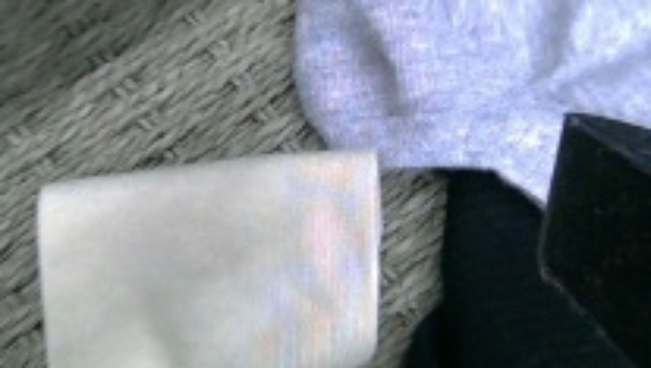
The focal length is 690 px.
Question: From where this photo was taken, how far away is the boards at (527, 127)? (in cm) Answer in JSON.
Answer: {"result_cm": null}

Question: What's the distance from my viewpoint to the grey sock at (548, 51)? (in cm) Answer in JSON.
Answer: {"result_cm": 17.2}

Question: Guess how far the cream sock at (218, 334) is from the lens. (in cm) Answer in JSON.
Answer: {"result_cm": 15.4}

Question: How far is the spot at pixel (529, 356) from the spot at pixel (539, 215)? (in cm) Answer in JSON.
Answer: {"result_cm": 3.3}

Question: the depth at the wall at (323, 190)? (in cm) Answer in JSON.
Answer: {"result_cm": null}

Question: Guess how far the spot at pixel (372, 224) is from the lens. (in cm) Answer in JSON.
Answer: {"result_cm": 15.7}

